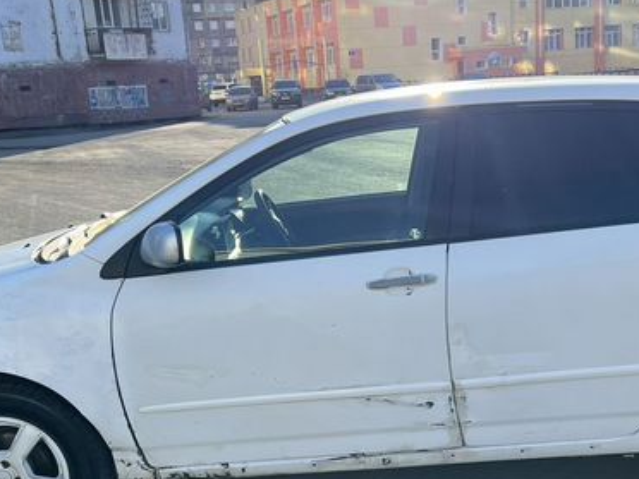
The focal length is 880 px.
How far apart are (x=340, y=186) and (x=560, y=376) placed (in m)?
1.75

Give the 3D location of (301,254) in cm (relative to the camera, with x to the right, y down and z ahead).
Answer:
(-6, 6, 335)

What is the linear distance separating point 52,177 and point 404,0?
180 feet

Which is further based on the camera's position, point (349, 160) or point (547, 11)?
point (547, 11)

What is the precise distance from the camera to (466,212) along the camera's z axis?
3328 millimetres

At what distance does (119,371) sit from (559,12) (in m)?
70.5

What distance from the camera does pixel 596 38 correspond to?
69436 mm

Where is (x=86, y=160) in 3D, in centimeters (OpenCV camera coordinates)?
(-556, -186, 2200)

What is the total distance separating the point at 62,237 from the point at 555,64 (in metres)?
69.1

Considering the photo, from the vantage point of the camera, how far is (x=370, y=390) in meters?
3.31

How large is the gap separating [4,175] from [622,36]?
2418 inches

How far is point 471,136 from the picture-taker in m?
3.44

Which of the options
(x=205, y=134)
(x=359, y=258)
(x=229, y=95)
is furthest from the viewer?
(x=229, y=95)

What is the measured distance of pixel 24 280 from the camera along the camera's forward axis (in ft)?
11.4

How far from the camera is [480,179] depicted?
11.1ft

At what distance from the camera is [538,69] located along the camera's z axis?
6762cm

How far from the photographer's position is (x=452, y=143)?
3.44 meters

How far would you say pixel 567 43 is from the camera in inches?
2739

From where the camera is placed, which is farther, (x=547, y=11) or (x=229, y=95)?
(x=547, y=11)

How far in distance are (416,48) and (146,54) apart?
91.3 ft

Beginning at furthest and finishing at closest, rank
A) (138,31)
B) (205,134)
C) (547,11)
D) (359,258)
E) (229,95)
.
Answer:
(547,11) → (229,95) → (138,31) → (205,134) → (359,258)

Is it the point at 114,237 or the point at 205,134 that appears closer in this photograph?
the point at 114,237

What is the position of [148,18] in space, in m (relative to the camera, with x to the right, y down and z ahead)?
(-8.98, -11.67, 49.06)
